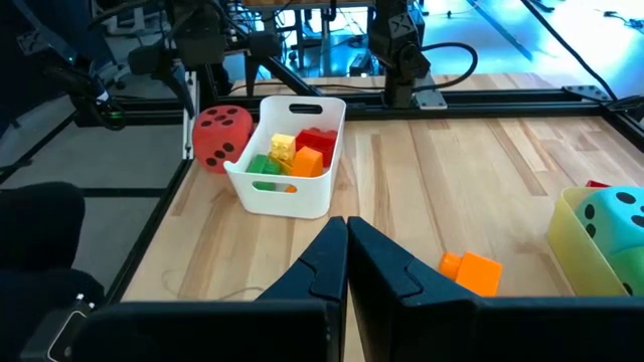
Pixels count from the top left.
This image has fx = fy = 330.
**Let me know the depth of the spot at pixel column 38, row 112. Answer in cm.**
250.2 centimetres

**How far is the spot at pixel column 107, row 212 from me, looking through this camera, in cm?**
164.0 centimetres

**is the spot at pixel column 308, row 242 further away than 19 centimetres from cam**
yes

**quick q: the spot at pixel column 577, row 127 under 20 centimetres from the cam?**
no

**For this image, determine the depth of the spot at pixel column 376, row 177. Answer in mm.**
497 millimetres

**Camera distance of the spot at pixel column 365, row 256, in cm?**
8.1 centimetres

